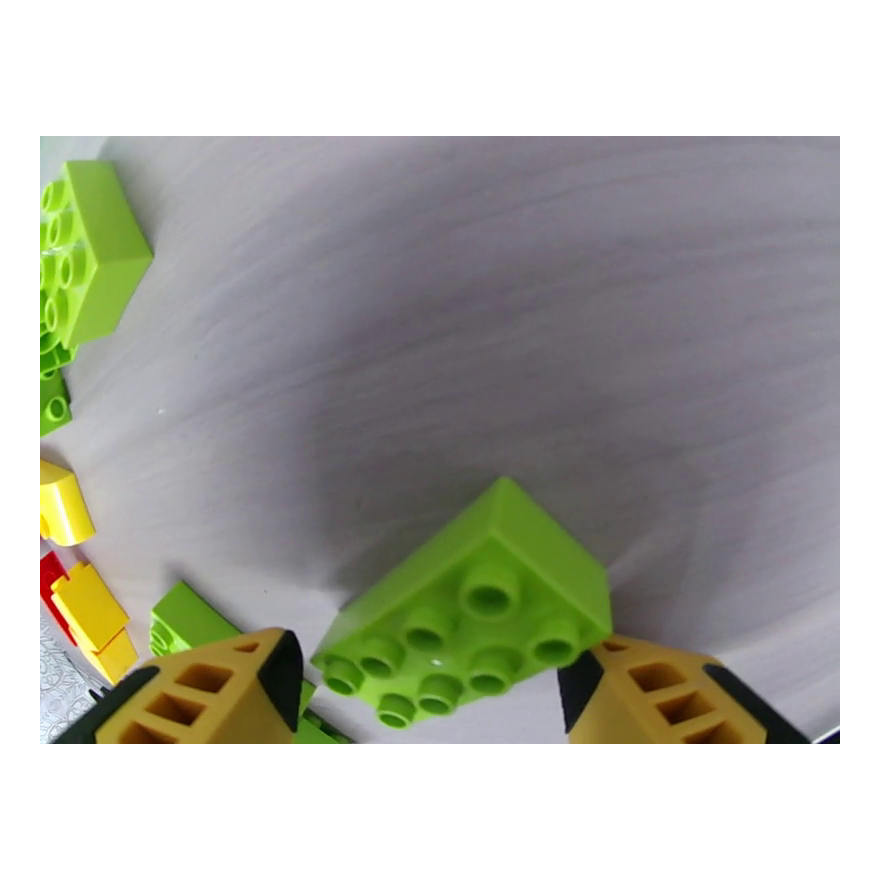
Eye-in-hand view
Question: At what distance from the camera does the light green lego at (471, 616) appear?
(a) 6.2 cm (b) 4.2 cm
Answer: a

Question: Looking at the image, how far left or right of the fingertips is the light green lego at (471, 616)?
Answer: right 0.3 cm

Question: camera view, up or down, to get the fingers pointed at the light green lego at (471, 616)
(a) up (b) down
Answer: a

